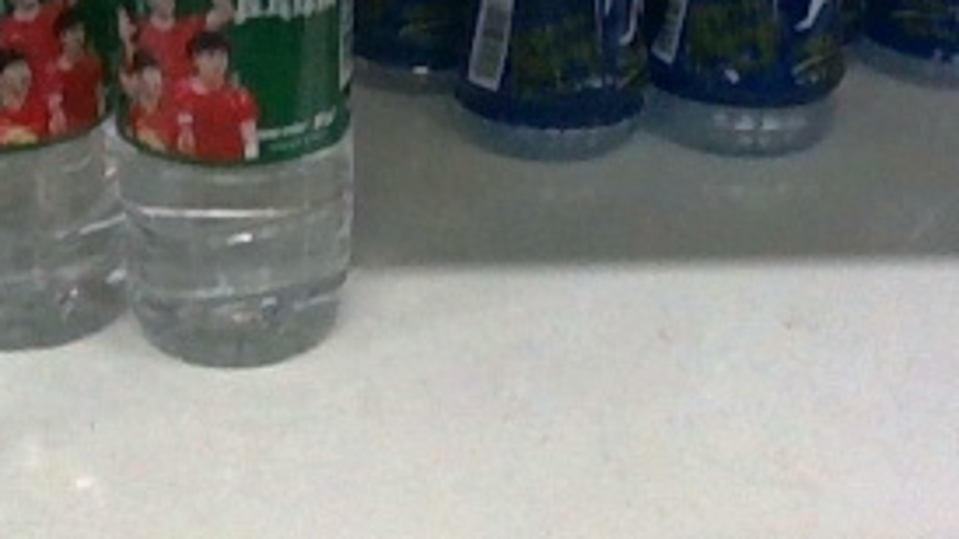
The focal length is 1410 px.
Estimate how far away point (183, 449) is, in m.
0.350
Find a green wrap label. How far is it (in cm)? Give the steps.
Position in the image: (232, 43)
Edges: (122, 53), (353, 49)
Apparent size = sqrt((353 - 122)^2 + (53 - 49)^2) = 231 px
Physical size ≈ 5.7 cm
Depth = focal length * physical size / apparent size = 1410 * 5.7 / 231 = 34.8 cm
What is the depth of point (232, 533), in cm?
32.3
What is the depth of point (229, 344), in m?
0.377
